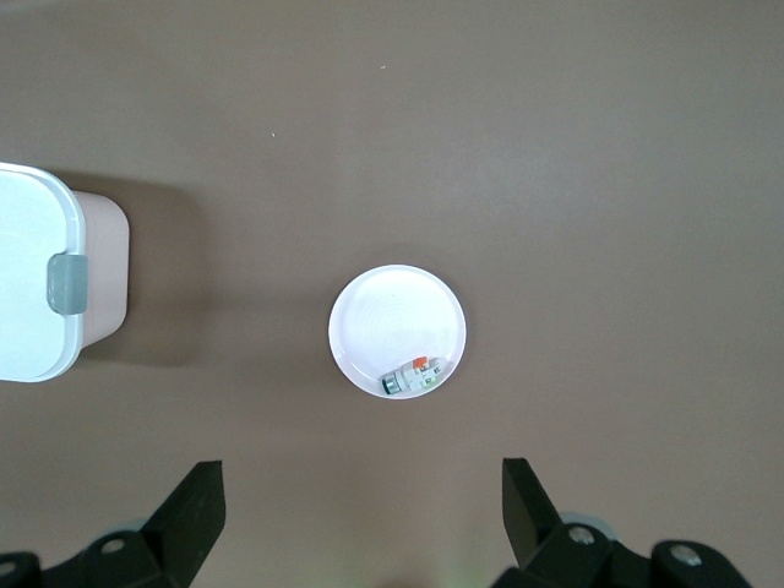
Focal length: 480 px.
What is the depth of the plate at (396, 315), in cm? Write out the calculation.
True size ≈ 18.6 cm
Edge pixels: (328, 331), (466, 331)
Apparent size = 466 - 328 = 138 px
Distance from the camera = focal length × true size / apparent size = 480 × 18.6 / 138 = 64.7 cm
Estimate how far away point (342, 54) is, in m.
0.61
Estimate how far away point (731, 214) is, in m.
0.61
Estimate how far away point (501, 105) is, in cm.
60.8
